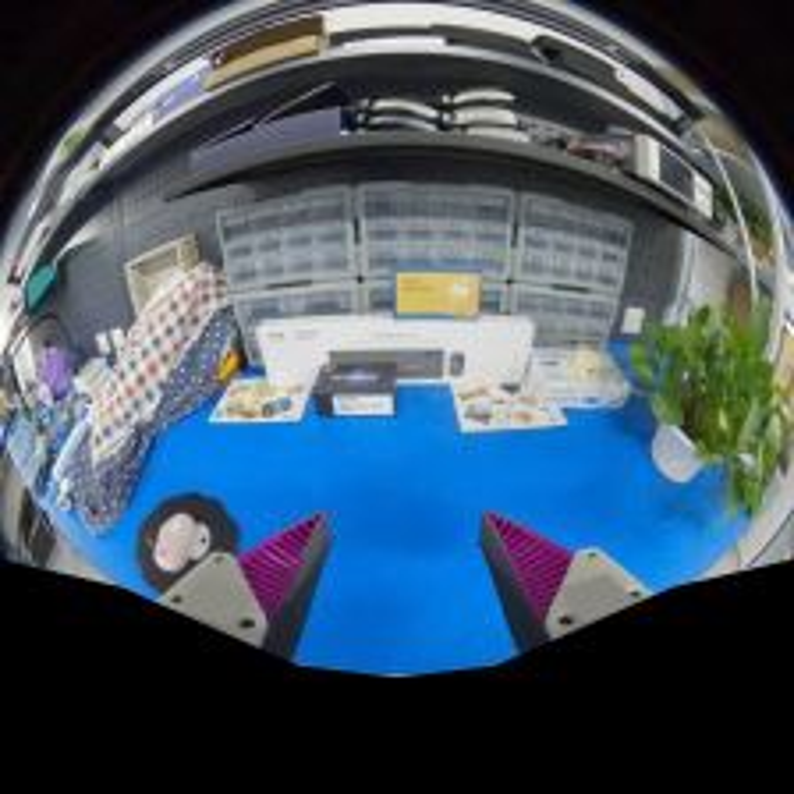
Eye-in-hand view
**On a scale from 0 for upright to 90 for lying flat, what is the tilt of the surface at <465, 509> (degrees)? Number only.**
90

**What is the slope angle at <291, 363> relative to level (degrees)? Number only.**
89

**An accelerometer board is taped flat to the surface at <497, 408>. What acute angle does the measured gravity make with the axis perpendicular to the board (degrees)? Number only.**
1

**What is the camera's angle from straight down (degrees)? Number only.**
52

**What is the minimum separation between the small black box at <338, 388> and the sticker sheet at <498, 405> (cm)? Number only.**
11

